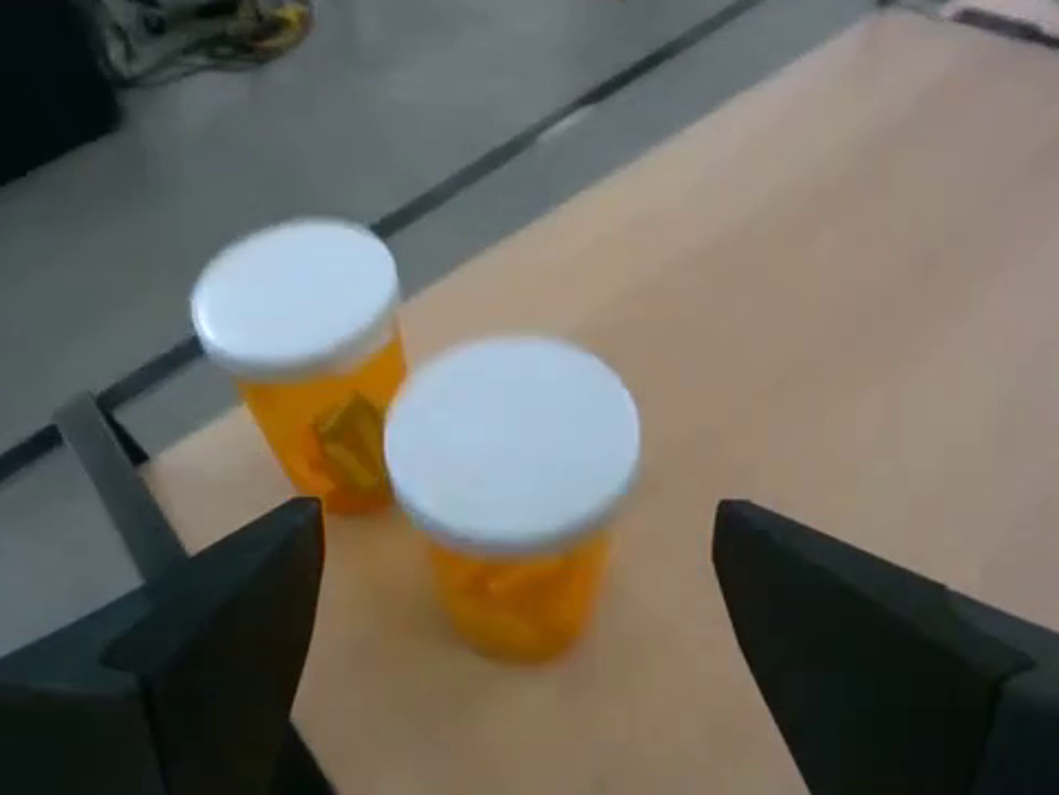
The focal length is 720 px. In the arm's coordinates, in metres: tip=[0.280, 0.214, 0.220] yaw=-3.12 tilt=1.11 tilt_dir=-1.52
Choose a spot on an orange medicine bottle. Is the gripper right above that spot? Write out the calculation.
Orange medicine bottle: pixel (296, 288)
Going straight down, the gripper lands at: (522, 550)
Offset right in the image ≈ -0.045 m
Offset up in the image ≈ 0.062 m
Image right, in the arm's axes = (cos(yaw), sin(yaw)) = (cos(-3.12), sin(-3.12)) = (-1.000, -0.022)
Image up, in the arm's axes = (-sin(yaw), cos(yaw)) = (0.022, -1.000)
Move = offset right * image right + offset up * image up = -0.045 * (-1.000, -0.022) + 0.062 * (0.022, -1.000) = (0.046, -0.061) m
Target = tip + move = (0.280, 0.214) + (0.046, -0.061) = (0.326, 0.153) m
Length of the move = sqrt(0.046^2 + (-0.061)^2) = 0.076 m
Lined up (within 0.02 m)? 0.076 >= 0.02, so no
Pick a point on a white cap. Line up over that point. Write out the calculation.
White cap: pixel (510, 420)
Going straight down, the gripper lands at: (522, 550)
Offset right in the image ≈ 0.000 m
Offset up in the image ≈ 0.024 m
Image right, in the arm's axes = (cos(yaw), sin(yaw)) = (cos(-3.12), sin(-3.12)) = (-1.000, -0.022)
Image up, in the arm's axes = (-sin(yaw), cos(yaw)) = (0.022, -1.000)
Move = offset right * image right + offset up * image up = 0.000 * (-1.000, -0.022) + 0.024 * (0.022, -1.000) = (0.001, -0.024) m
Target = tip + move = (0.280, 0.214) + (0.001, -0.024) = (0.281, 0.190) m
Length of the move = sqrt(0.001^2 + (-0.024)^2) = 0.024 m
Lined up before the move (within 0.02 m)? 0.024 >= 0.02, so no
